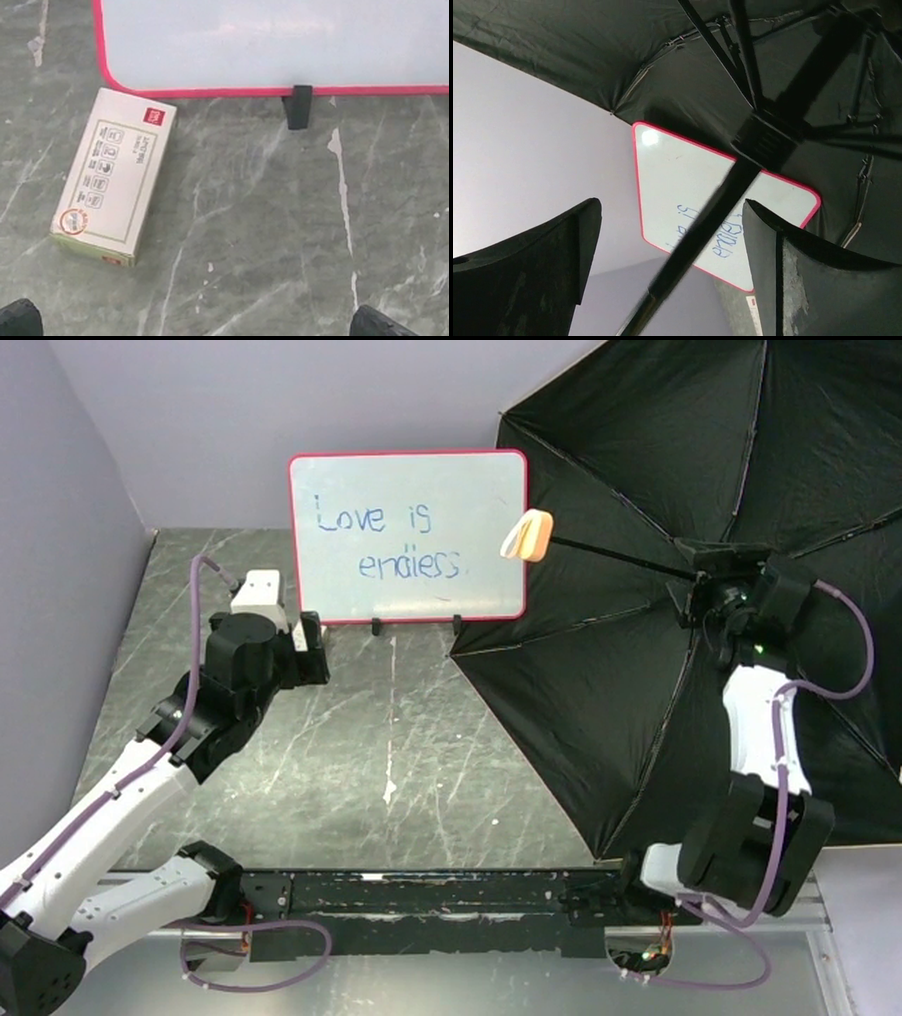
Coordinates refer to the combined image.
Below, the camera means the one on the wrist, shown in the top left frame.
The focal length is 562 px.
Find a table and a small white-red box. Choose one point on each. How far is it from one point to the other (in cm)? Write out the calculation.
Table: at (194, 333), depth ≈ 37.4 cm
Small white-red box: at (117, 176), depth ≈ 36.4 cm
Gap across the image ≈ 11.4 cm
Depth gap = 37.4 − 36.4 = 1.0 cm
Straight-line distance = √(gap across the image² + depth gap²) = √(11.4² + 1.0²) = 11.4 cm
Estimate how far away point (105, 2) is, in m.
0.363
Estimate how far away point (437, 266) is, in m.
0.403
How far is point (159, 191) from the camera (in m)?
0.401
